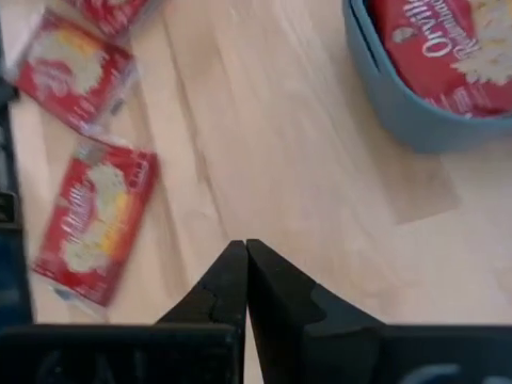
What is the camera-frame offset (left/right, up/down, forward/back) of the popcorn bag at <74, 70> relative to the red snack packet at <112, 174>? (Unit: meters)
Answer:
left by 0.058 meters, up by 0.123 meters and forward by 0.045 meters
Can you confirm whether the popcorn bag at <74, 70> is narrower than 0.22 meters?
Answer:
yes
